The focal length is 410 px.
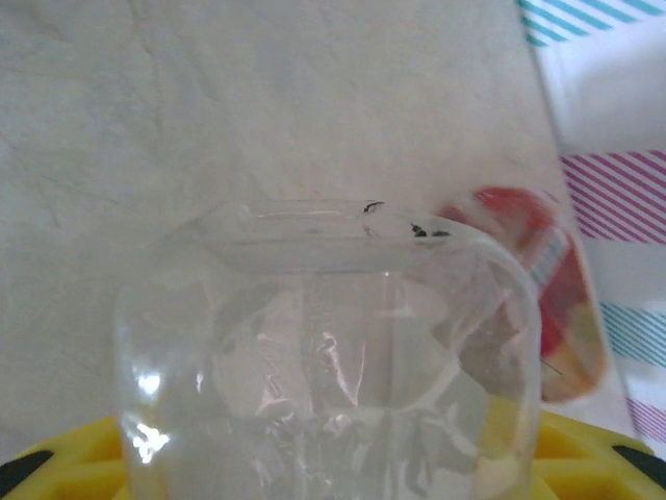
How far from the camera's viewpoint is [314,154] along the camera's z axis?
0.188 meters

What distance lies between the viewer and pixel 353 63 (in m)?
0.193

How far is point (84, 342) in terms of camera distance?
0.476 ft

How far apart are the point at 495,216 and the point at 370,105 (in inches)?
3.40

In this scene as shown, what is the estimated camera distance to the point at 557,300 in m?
0.204

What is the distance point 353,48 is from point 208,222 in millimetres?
107

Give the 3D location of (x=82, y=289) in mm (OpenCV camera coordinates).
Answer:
(-86, 13, 142)

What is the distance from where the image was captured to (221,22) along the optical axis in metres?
0.156

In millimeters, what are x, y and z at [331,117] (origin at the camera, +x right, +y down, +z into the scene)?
(2, -62, 190)

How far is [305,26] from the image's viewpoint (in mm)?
176

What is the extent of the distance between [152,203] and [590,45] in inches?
10.79

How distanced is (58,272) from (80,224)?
1.8 cm

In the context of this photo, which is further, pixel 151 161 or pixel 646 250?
pixel 646 250

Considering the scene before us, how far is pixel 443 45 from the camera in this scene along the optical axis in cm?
22.5

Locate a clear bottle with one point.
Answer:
(333, 354)

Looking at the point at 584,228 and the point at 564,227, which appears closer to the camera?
the point at 564,227

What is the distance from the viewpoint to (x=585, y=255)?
0.363 m

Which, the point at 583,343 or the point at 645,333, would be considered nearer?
the point at 583,343
